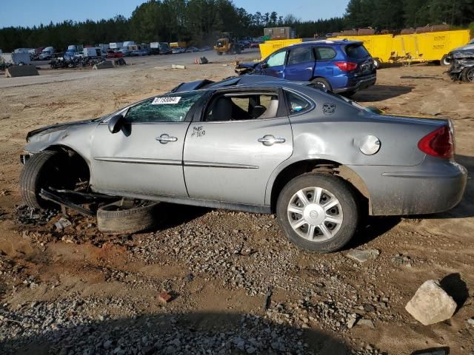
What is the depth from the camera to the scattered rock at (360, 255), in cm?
374.4
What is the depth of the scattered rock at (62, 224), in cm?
471.9
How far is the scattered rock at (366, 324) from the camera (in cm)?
284.8
